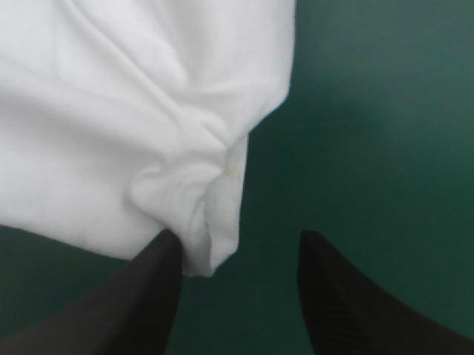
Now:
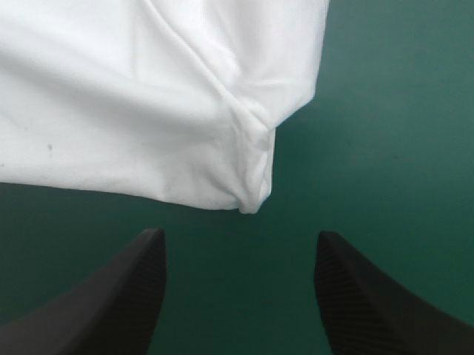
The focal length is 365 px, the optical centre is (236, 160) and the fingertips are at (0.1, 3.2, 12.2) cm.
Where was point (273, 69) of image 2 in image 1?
[226, 68]
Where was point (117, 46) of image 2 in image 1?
[41, 48]
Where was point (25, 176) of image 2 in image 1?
out of view
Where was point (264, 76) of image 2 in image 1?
[215, 78]
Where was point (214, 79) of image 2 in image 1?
[150, 84]
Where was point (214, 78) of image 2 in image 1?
[150, 82]
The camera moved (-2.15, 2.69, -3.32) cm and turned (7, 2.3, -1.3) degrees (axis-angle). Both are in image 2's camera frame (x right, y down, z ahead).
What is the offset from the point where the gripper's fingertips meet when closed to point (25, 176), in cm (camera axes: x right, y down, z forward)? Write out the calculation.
In image 1: out of view, so can't triangulate
Depth ≈ 20.0 cm
Right of the camera ≈ -11.4 cm
Down from the camera ≈ 0.9 cm
From the fingertips = (right, down, depth) - fingertips = (-11.4, 0.9, 20.0) - (0.1, 3.2, 12.2) = (-11.5, -2.3, 7.8) cm
Between the fingers? no
